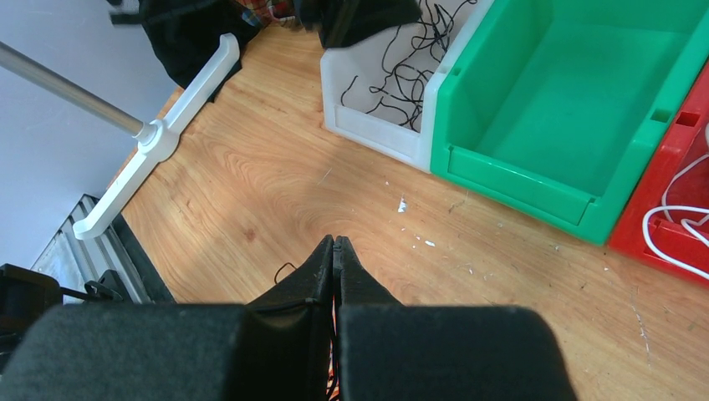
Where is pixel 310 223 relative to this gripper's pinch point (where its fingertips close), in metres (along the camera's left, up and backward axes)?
(0.034, -0.005, -0.203)

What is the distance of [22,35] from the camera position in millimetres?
478

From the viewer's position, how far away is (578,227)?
20.9cm

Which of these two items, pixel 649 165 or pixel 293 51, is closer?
pixel 649 165

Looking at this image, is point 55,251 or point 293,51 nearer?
point 293,51

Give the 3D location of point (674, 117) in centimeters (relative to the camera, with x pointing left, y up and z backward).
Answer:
(-15.2, 3.8, -16.7)

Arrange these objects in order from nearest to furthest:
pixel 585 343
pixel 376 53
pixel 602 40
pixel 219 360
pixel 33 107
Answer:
pixel 219 360 < pixel 585 343 < pixel 602 40 < pixel 376 53 < pixel 33 107

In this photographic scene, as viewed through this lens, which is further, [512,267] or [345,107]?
[345,107]

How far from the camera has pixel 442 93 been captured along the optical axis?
23.6 cm

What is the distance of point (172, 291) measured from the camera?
0.416 m

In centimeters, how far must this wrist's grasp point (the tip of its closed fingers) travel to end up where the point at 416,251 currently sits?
15.4

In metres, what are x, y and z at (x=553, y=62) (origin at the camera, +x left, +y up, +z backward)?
(-0.162, 0.110, -0.286)

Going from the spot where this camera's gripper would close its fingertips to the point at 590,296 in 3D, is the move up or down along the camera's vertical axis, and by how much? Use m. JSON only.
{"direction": "down", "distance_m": 0.042}

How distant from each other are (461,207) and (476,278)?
0.056 m

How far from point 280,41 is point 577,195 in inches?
16.76

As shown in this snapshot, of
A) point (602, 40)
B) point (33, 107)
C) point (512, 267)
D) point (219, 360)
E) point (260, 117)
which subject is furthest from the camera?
point (33, 107)

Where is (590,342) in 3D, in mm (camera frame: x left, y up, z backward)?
(-144, -87, -214)

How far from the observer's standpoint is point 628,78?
25.5 cm

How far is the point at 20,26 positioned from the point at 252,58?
0.299 metres

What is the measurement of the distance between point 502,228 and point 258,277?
0.232m

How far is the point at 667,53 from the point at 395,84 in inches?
8.20

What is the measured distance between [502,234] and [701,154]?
120 mm

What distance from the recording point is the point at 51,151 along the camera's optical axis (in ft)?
1.823

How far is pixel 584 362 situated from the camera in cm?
21.2

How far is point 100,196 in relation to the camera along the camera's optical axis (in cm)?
63.4

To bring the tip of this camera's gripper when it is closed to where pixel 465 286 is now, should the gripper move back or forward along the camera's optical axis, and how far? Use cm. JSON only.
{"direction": "forward", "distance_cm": 11.2}

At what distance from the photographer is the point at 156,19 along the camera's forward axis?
1.507 feet
